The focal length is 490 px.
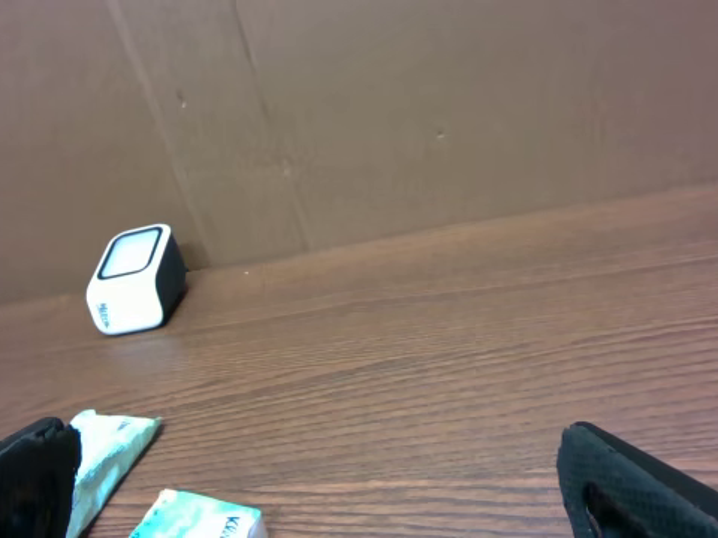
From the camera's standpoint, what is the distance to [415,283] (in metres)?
0.514

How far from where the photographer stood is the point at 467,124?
1.850 feet

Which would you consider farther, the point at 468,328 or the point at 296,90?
the point at 296,90

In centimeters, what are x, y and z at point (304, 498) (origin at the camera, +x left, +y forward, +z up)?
(3.5, 30.6, -14.6)

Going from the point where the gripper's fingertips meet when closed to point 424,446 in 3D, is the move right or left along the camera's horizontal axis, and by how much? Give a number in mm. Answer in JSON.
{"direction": "right", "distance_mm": 49}

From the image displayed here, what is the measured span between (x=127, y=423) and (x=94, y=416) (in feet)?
0.134

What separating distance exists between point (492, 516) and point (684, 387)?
15.5 centimetres

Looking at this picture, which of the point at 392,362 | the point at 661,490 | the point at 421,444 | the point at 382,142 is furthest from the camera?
the point at 382,142

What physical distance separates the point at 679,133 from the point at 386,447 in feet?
1.572

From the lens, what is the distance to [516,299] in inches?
17.64

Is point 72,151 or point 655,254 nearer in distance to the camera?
point 655,254

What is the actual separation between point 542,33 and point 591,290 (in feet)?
0.904

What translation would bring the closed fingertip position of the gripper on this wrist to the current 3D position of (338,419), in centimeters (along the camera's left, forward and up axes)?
(0.9, 26.7, -7.8)

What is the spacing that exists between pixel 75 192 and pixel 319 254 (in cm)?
35.8

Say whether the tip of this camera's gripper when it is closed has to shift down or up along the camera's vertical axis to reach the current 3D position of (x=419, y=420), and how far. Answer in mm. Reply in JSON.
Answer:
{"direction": "down", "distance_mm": 72}

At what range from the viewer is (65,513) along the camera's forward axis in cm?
8.9

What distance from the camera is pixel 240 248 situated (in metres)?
0.670

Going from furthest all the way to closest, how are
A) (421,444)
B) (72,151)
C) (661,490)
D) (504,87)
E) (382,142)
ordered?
(72,151) → (382,142) → (504,87) → (421,444) → (661,490)

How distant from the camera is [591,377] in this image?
1.132 ft

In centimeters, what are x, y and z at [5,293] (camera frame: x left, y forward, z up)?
(58.3, 75.8, -4.1)

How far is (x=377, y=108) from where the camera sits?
22.22 inches

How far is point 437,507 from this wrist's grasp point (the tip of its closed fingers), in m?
0.219

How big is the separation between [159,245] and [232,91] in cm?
20.6

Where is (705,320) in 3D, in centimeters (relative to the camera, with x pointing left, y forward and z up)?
(-25.4, 37.1, -3.8)

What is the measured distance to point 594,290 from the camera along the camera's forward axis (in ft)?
1.425

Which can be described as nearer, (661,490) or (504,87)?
(661,490)

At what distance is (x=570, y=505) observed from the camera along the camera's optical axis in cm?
9.3
